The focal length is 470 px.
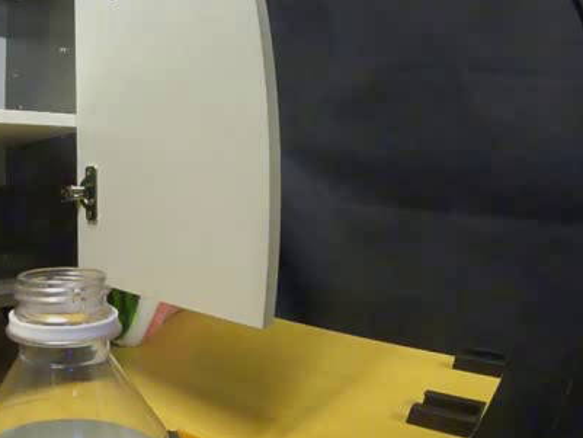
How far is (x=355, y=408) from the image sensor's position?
46.7 cm

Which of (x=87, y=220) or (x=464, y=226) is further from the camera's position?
(x=464, y=226)

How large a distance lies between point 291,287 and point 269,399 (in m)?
0.58

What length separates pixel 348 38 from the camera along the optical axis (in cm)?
119.9

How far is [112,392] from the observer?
0.11 metres

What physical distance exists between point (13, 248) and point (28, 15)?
40.6cm

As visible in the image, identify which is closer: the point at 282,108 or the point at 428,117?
the point at 282,108

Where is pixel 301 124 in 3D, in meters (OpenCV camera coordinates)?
(0.034, -0.240, 1.064)

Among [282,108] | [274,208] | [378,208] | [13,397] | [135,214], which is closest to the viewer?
[13,397]

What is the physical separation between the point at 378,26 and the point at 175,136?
116.5 centimetres

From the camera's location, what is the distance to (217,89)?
13.21 inches

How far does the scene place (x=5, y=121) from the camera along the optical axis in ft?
1.23

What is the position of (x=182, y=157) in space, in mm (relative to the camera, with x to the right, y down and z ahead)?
(-85, -55, 361)

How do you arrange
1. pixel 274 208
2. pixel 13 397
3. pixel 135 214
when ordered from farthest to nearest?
pixel 135 214
pixel 274 208
pixel 13 397

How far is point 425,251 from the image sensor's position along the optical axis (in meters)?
1.35

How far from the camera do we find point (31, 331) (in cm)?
9.5

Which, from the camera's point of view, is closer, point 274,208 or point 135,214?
point 274,208

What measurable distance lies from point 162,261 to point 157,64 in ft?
0.63

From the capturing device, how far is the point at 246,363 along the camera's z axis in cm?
56.9

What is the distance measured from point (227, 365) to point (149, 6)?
1.526ft

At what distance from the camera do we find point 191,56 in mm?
348

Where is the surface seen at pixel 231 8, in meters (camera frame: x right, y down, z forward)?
(-0.029, -0.177, 0.319)

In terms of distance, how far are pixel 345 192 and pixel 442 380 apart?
0.68m
